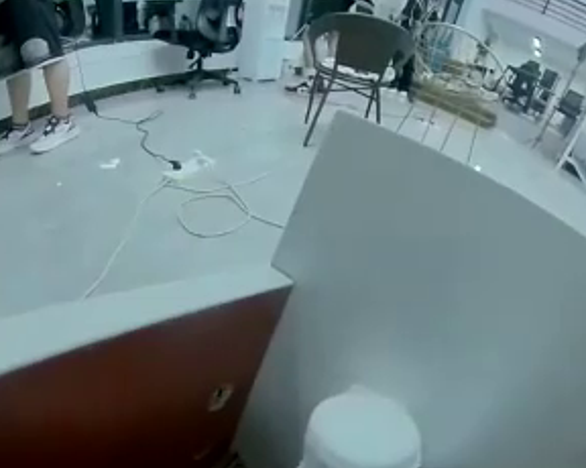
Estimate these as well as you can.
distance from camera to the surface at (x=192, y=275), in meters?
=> 0.80 m
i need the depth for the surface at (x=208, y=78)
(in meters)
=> 2.69 m
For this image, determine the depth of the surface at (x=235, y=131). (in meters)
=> 1.74 m
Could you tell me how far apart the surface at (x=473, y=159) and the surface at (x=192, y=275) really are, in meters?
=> 2.02 m
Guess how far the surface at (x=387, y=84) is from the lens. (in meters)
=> 1.59 m
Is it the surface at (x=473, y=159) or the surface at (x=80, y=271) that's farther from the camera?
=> The surface at (x=473, y=159)
